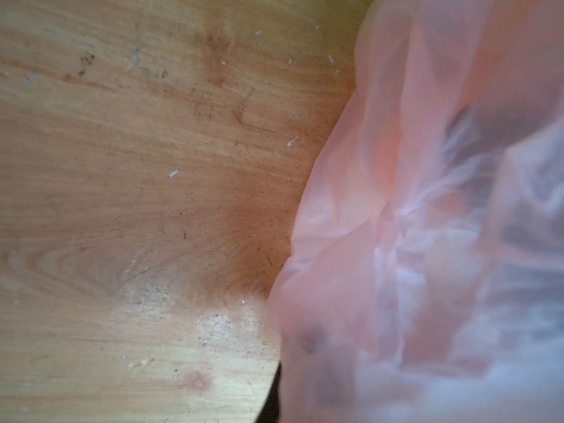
Query: Can you tell if the surface at x=141, y=92 is more than 3 inches away from the camera? (Y/N)
Result: Y
Query: How far off is the surface at x=216, y=204 from whoever took this picture? A rough figure will do.
Result: 5 inches
Query: Length of the straight line joining the surface at x=144, y=261 and the surface at x=183, y=362? A rough figure will do.
Result: 2 inches
Query: Estimate the camera's range to the surface at x=44, y=387. A rough figure will do.
Result: 5 inches
Query: what is distance of the surface at x=244, y=289 to the camera
A rough figure will do.
Result: 6 inches
Query: Let me know the depth of the surface at x=183, y=362. A rough figure will do.
Result: 6 inches
